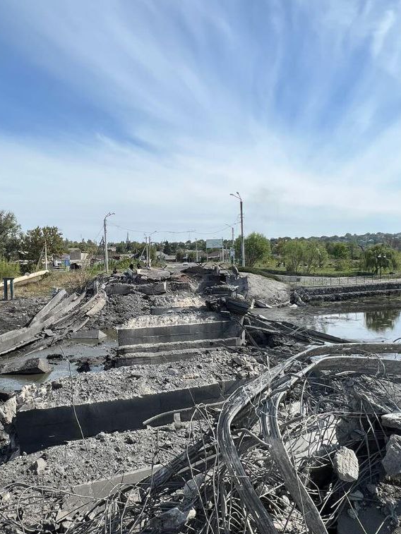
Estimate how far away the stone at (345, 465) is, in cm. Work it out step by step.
Edges: (345, 446), (345, 483)
True size ≈ 24.6 cm
Size in pixels = 483 - 446 = 37 px
Focal length ≈ 460 px
Distance = focal length * true size / size in pixels = 460 * 24.6 / 37 = 305.8 cm
